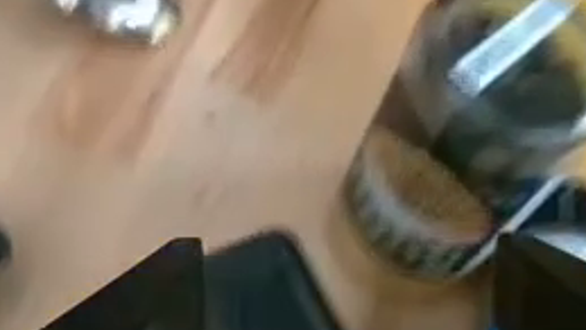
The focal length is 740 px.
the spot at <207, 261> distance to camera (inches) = 7.0
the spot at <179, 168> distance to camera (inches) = 11.0
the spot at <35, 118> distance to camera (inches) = 11.0
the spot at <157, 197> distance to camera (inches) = 10.7
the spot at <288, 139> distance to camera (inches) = 11.6
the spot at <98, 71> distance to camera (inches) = 11.6
